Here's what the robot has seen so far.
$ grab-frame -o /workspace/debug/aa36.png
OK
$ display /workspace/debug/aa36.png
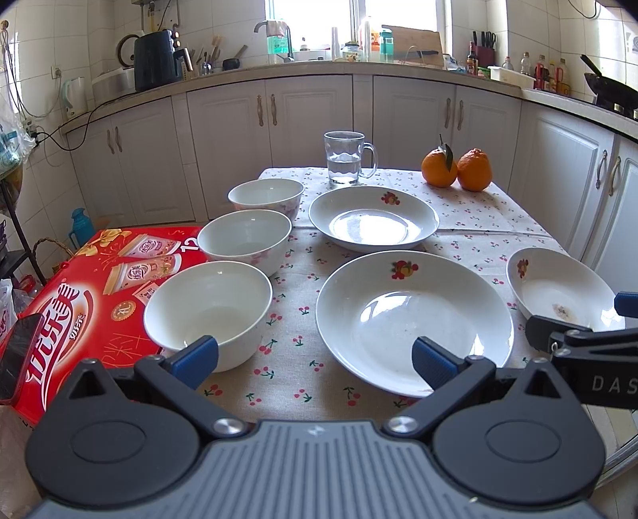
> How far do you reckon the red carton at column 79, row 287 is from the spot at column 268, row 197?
~34.9 cm
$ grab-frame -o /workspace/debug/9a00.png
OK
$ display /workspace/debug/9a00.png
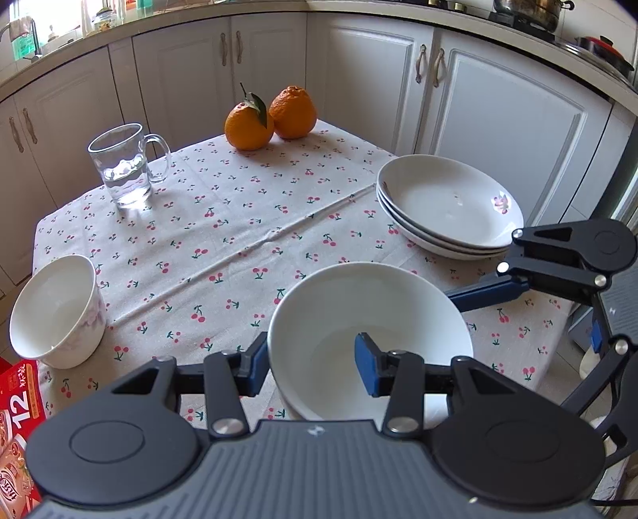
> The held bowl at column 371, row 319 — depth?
~17.8 cm
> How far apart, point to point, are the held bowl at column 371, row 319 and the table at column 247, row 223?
~19.6 cm
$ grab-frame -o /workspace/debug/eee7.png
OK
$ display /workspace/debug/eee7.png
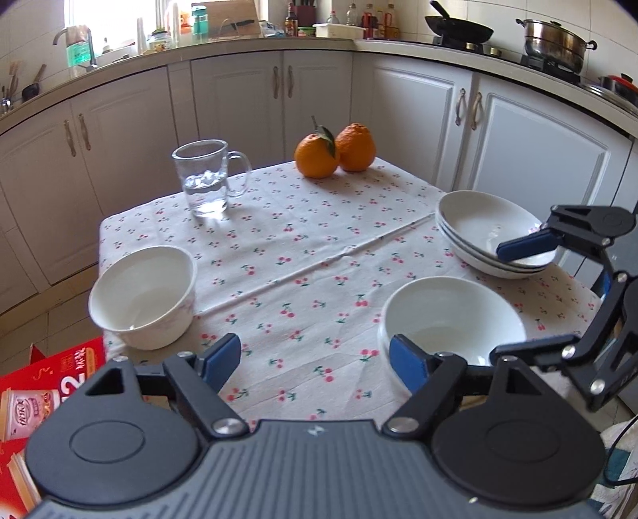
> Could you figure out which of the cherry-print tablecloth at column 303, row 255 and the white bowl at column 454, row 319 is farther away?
the cherry-print tablecloth
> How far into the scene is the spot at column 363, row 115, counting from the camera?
~125.4 cm
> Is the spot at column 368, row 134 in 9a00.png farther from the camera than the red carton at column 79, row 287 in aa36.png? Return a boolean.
true
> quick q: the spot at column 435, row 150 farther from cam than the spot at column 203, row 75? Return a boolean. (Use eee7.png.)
true
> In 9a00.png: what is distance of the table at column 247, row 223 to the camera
~31.9 cm
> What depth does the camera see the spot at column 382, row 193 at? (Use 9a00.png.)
~29.3 cm
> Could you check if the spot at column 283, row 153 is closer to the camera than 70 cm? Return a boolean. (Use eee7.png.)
false
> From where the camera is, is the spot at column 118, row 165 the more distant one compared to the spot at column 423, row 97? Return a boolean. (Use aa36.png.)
true
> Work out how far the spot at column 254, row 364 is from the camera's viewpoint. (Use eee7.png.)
~23.8 cm
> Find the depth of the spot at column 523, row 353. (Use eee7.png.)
~13.1 cm
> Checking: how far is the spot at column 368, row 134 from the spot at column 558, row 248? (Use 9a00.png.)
~112.5 cm
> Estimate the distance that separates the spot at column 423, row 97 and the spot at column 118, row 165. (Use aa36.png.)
~153.1 cm
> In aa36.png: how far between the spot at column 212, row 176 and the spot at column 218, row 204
~14.7 cm
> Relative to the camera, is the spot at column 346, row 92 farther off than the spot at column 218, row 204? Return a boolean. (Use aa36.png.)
false
